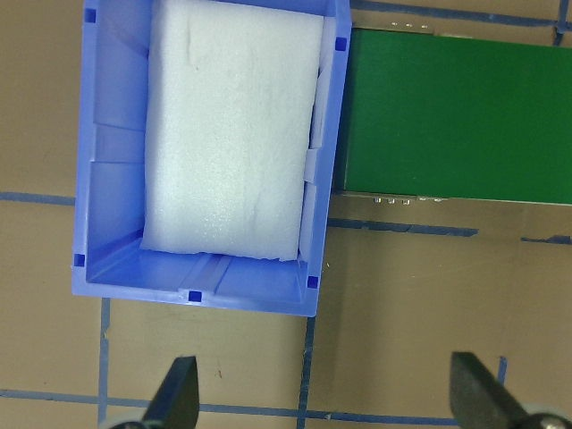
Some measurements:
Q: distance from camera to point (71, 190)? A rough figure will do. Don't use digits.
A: Four hundred sixty-three millimetres.
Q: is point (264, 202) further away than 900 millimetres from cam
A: No.
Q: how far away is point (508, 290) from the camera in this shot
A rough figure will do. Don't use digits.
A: Four hundred ninety-two millimetres.
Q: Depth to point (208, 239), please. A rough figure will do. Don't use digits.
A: Four hundred forty millimetres.
